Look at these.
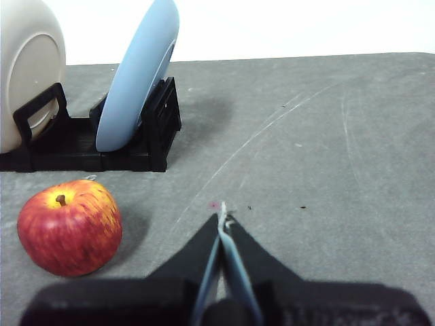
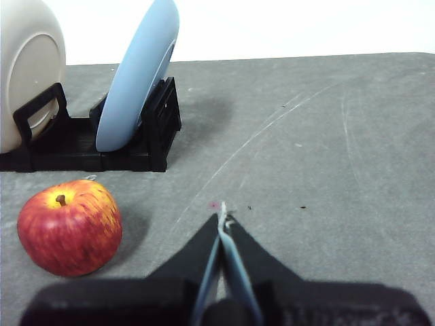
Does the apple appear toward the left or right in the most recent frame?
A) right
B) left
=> B) left
